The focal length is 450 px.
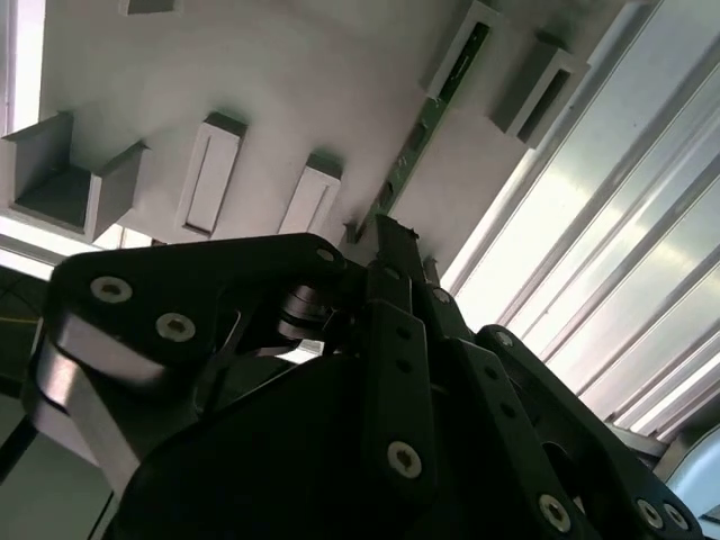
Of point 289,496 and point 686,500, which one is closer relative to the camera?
point 289,496

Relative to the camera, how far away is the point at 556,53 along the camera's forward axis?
0.161 m

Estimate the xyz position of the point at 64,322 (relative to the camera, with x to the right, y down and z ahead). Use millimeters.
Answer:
(-46, 9, 69)

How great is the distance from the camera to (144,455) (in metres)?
0.064

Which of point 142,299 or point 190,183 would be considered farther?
point 190,183

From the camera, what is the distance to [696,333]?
0.883 feet

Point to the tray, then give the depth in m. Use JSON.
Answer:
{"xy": [282, 91], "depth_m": 0.190}

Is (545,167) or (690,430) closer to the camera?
(545,167)

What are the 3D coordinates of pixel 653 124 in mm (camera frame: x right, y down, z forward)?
(136, -66, 204)

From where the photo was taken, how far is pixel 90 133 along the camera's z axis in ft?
0.662

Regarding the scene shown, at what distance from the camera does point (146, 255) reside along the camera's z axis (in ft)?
0.283

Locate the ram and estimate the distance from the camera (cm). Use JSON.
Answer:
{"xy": [428, 125], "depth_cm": 18.6}

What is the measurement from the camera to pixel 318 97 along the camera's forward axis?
0.629ft

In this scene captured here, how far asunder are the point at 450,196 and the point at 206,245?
0.475ft

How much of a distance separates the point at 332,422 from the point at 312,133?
0.152 m

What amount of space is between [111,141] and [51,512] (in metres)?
1.591

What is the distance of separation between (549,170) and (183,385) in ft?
0.655

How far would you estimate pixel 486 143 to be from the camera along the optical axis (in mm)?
202

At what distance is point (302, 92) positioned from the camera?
0.626 ft
